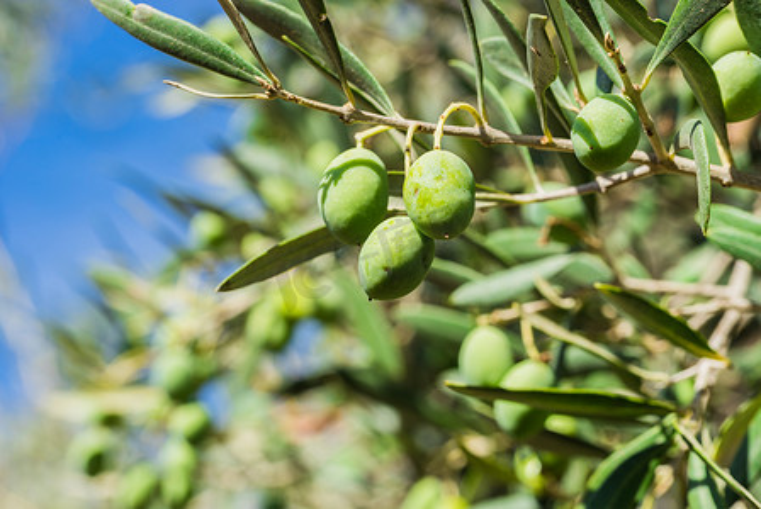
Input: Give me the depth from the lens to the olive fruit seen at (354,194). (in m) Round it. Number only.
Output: 0.24
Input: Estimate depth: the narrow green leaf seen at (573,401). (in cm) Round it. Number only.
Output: 28
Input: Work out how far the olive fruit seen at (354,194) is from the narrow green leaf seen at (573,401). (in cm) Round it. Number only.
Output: 8
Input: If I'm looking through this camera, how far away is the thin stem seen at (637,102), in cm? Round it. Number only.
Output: 25
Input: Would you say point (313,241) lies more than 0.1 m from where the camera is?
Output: yes
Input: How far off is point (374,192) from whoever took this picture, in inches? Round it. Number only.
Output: 9
